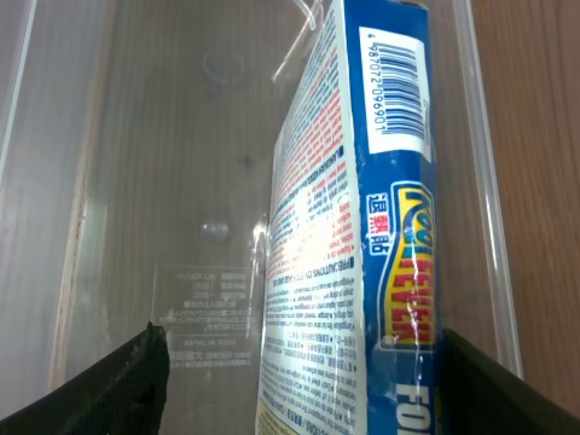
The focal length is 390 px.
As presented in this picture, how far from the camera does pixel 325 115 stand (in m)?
0.100

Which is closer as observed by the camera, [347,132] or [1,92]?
[347,132]

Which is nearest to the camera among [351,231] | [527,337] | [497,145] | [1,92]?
[351,231]

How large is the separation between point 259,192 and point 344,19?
4.15 inches

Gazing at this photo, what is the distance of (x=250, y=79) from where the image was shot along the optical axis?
20.2 cm

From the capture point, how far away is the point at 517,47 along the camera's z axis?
0.260 meters

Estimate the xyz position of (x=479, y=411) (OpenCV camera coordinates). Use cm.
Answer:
(3.5, 3.6, 7.1)

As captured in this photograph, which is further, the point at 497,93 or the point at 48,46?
the point at 497,93

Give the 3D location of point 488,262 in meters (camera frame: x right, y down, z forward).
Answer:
(0.110, 0.025, 0.214)

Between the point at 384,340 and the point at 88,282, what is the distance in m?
0.133

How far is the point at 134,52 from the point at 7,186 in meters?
0.083

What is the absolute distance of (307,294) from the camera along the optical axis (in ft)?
0.334

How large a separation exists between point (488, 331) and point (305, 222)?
15.1 cm

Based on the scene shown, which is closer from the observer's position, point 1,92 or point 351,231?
point 351,231

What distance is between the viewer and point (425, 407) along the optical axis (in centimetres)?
7.0

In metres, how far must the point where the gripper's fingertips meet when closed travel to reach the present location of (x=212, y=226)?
0.097

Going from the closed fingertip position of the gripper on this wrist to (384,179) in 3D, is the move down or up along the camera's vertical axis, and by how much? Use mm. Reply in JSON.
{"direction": "up", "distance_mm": 42}

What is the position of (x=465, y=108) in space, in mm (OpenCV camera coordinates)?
(108, -67, 236)

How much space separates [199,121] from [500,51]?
206mm

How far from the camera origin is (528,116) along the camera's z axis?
24.8cm

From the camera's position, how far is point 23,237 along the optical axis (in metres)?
0.159

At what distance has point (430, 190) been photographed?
0.270 feet

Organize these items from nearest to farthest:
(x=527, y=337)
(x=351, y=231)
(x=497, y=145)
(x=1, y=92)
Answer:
(x=351, y=231)
(x=1, y=92)
(x=527, y=337)
(x=497, y=145)

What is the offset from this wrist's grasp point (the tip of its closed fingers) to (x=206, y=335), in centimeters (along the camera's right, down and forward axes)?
(-3.8, 1.6, 7.3)

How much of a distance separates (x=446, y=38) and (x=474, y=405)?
9.35 inches

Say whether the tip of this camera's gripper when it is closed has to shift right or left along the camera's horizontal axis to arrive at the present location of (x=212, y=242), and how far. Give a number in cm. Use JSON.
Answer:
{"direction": "left", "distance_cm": 3.7}

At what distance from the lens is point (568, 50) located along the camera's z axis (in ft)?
0.899
